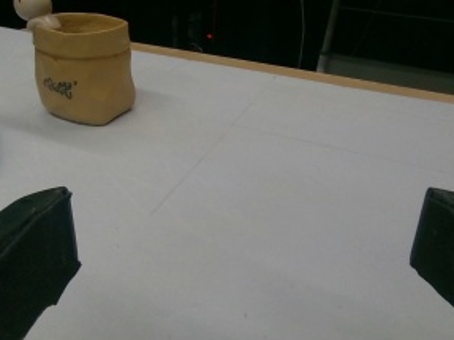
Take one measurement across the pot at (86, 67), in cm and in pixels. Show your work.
Physical size ≈ 7.8 cm
Opposite edges: (35, 65), (129, 56)
Apparent size = sqrt((129 - 35)^2 + (65 - 56)^2) = 94 px
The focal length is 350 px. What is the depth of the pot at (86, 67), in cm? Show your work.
Depth = focal length * physical size / apparent size = 350 * 7.8 / 94 = 29.0 cm
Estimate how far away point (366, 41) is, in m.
1.499
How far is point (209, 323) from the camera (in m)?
0.152
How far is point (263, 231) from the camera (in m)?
0.200
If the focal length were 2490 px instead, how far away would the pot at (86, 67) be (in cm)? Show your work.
Depth = focal length * physical size / apparent size = 2490 * 7.8 / 94 = 206.6 cm
